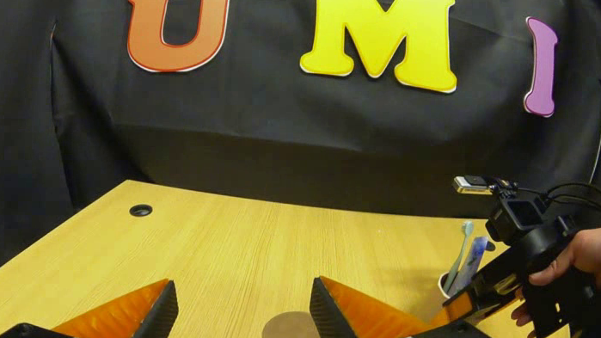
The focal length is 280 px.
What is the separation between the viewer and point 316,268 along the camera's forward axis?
16.46 inches

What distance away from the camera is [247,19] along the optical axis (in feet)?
1.63

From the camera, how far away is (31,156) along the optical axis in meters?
0.48

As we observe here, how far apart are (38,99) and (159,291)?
30.18 inches

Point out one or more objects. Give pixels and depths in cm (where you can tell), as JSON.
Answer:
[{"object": "coaster", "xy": [293, 335], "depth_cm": 27.9}, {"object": "cup", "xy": [444, 285]}]

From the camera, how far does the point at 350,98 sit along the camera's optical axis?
554 millimetres

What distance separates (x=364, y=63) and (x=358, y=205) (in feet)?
1.19

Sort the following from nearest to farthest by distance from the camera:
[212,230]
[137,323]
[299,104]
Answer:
[137,323] < [212,230] < [299,104]

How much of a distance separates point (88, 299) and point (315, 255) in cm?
36.9

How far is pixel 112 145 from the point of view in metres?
0.60

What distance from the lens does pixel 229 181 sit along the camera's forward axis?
62.5 centimetres

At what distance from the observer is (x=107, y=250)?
0.35m

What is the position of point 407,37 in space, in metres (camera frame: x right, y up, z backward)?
(0.244, 0.315, -0.499)

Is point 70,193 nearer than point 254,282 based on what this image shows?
No

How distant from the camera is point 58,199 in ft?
1.91

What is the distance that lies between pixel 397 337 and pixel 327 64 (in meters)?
0.55

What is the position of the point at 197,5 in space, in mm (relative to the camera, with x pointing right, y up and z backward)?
(-208, 419, -481)
